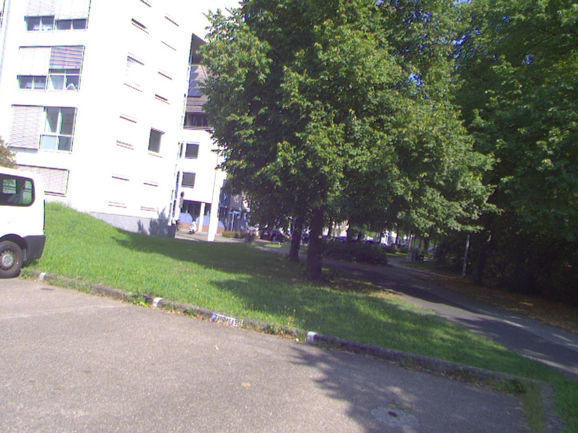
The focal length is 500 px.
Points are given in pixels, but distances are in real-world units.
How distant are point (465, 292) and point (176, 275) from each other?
11.5m

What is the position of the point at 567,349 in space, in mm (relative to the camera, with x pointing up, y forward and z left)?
(-2288, 9754, -4919)

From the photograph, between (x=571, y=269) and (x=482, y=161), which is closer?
(x=482, y=161)

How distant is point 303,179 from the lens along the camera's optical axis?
11496mm

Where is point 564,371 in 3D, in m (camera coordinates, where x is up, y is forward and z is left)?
(-2.03, 7.34, -3.67)

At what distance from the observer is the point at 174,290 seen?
29.1 ft

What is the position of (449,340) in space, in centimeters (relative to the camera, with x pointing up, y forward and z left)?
(-191, 844, -252)

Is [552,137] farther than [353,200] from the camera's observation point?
Yes

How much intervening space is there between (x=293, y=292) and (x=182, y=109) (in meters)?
21.4

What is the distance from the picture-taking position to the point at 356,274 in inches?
812

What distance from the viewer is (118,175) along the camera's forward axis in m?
25.6

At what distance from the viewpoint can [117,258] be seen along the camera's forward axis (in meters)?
13.4

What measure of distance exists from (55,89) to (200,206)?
34518 mm

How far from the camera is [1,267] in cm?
837

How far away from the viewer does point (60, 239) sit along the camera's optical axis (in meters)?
14.5

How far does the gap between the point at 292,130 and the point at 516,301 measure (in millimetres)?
10221

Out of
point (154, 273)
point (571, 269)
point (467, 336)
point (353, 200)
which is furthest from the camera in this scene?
point (571, 269)

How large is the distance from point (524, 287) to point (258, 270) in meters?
12.5

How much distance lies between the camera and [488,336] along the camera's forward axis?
9880 mm

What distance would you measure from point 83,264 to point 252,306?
3.90 m

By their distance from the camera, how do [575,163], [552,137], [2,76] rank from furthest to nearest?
[2,76]
[552,137]
[575,163]

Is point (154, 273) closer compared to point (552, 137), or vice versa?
point (154, 273)

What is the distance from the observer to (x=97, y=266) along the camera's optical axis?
1062 cm
